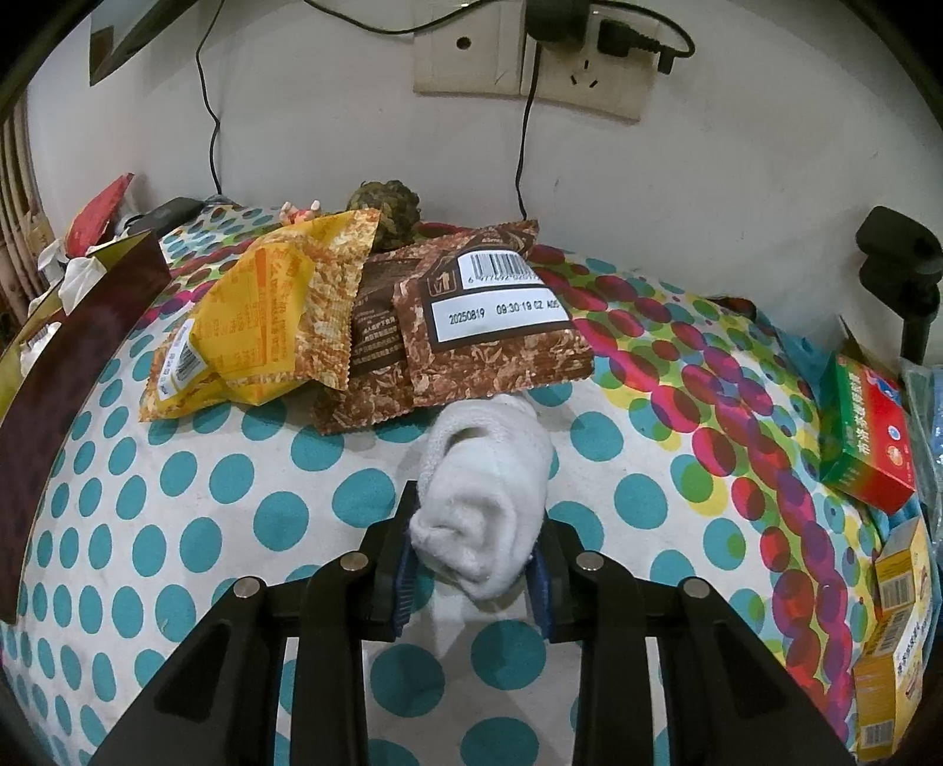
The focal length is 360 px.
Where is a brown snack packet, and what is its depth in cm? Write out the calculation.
Position in the image: (482, 328)
Opposite edges: (401, 329), (556, 298)
Size in pixels = sqrt((556 - 401)^2 + (329 - 298)^2) = 158 px
Real size: about 5.8 cm
Distance = focal length * real size / size in pixels = 360 * 5.8 / 158 = 13.2 cm
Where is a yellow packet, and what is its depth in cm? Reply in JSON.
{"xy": [270, 328], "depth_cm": 12.4}
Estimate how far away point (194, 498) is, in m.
0.12
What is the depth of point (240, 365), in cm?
13.1
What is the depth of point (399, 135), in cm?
23.6
